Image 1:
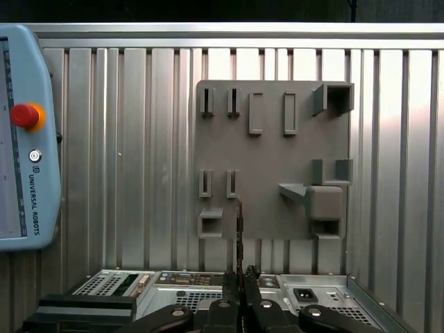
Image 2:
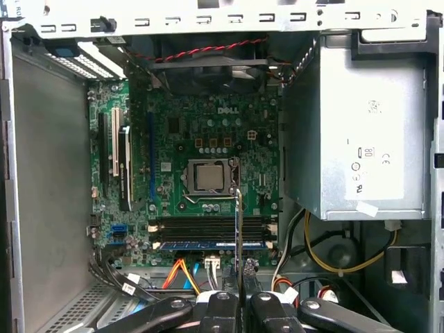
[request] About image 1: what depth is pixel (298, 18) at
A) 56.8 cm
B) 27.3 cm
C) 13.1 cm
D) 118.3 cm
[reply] D
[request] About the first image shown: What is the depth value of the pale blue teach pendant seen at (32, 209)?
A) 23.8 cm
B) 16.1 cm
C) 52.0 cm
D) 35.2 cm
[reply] D
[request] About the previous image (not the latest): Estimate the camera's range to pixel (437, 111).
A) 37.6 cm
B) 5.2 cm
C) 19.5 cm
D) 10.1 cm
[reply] A
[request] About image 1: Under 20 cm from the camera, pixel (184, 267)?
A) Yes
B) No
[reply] B
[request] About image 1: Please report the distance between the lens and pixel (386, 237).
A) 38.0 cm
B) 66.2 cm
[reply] A
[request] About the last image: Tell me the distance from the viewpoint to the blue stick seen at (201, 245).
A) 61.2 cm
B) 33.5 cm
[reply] B
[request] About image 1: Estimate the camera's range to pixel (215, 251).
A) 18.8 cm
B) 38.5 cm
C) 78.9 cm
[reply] B
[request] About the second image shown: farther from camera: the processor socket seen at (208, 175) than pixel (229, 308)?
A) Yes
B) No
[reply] A
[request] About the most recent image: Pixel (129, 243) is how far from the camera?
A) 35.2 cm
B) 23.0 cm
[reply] A
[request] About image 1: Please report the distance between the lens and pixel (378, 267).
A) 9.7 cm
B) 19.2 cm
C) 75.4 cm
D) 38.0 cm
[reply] D
